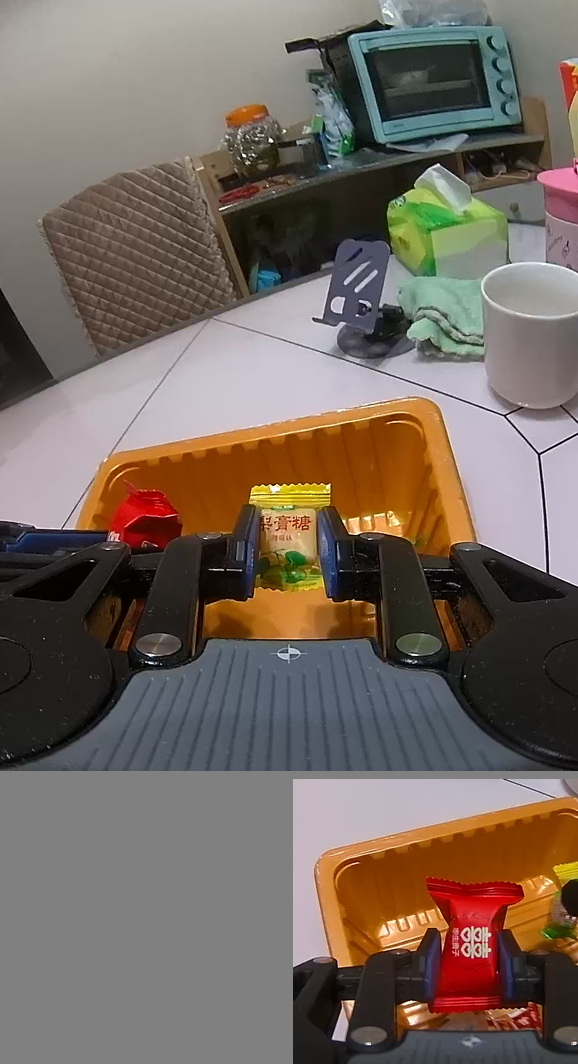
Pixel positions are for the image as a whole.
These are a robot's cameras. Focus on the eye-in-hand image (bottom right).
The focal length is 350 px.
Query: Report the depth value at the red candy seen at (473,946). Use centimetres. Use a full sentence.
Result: The camera sees the red candy seen at (473,946) at a depth of 14.5 cm.
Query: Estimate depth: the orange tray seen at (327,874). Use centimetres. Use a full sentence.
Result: The distance between the lens and the orange tray seen at (327,874) is 20.9 cm.
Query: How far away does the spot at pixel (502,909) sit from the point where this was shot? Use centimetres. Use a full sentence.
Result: From the viewpoint of this photo, the spot at pixel (502,909) is 15.4 cm away.
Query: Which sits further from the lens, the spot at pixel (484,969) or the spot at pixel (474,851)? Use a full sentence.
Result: In this photo, of the spot at pixel (474,851) and the spot at pixel (484,969), the more distant one is the spot at pixel (474,851).
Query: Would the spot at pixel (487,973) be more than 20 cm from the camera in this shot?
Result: No
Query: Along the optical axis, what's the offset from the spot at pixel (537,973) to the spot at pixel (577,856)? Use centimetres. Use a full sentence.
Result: Relative to the spot at pixel (537,973), the spot at pixel (577,856) is further back by 16.0 cm.
